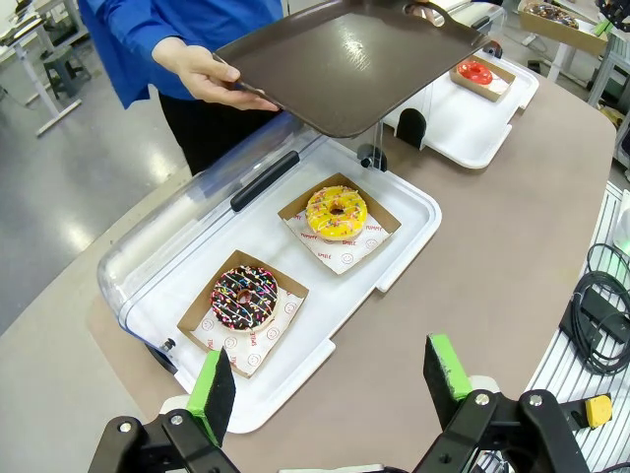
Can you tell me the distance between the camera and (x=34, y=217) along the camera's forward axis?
1.78m

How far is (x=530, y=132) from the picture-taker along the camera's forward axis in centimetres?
66.3

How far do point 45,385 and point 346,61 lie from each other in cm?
179.4

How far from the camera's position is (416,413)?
0.41 meters

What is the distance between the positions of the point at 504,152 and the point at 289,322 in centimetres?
53.2

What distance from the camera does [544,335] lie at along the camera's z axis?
44.7 cm

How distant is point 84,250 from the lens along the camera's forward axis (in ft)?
5.33

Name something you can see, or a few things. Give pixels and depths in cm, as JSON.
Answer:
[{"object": "red donut", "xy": [475, 70], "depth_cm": 72.4}, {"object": "dark brown tray", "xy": [353, 58], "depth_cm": 45.9}, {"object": "yellow donut", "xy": [338, 212], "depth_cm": 54.5}, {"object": "sprinkled chocolate donut", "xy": [244, 296], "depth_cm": 46.6}]

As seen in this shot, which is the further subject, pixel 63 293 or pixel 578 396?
pixel 63 293

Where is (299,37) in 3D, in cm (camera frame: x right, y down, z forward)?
(-2.3, -31.9, 49.6)

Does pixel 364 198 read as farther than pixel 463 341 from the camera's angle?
Yes

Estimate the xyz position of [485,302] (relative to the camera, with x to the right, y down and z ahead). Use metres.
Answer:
(0.255, 0.090, 0.483)

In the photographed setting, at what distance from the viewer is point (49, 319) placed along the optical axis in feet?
4.65

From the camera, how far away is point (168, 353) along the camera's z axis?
44.0 centimetres

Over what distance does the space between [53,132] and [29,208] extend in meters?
0.79

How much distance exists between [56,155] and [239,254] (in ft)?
8.03

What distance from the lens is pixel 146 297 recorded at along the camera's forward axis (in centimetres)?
51.2

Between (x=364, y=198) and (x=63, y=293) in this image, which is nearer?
(x=364, y=198)
